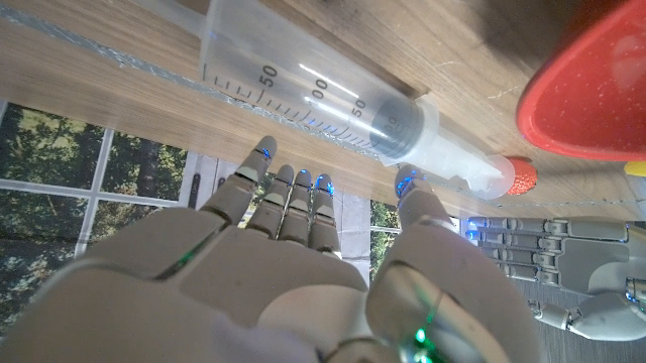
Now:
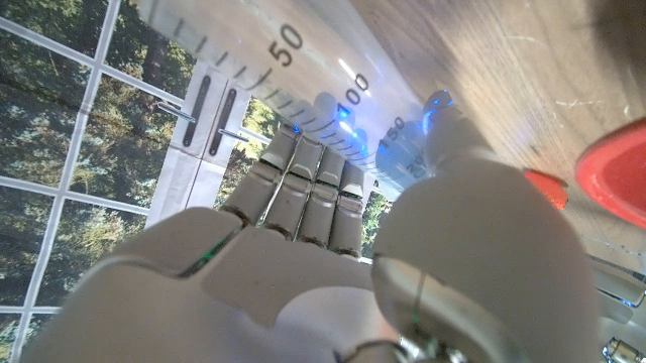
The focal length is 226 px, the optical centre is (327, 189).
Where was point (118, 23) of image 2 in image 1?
[112, 153]
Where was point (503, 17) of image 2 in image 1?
[427, 55]
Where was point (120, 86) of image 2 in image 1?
[116, 206]
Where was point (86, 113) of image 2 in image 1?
[84, 242]
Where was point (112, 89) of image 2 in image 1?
[109, 211]
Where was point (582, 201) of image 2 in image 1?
[549, 169]
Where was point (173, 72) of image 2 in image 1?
[165, 179]
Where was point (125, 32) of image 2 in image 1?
[118, 159]
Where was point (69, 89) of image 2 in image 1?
[67, 224]
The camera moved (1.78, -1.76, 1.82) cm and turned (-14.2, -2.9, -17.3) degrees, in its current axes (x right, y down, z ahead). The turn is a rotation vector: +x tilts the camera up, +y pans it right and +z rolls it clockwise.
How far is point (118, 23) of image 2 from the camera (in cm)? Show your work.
In image 1: (112, 153)
Lens distortion: small, but non-square pixels can throw off triangulation
Depth by eye ≈ 34.5 cm
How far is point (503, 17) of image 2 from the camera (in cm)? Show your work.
In image 1: (427, 55)
Lens distortion: small, but non-square pixels can throw off triangulation
Depth by eye ≈ 11.0 cm
